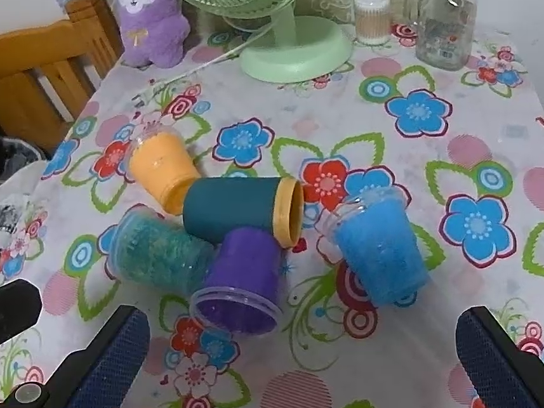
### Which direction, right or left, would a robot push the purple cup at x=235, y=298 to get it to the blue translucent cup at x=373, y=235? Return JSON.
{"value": "right"}

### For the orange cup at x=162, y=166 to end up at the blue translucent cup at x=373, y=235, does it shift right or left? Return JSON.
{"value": "right"}

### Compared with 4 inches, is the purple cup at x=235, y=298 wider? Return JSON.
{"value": false}

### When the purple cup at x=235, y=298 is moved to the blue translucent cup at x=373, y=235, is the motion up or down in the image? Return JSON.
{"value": "up"}

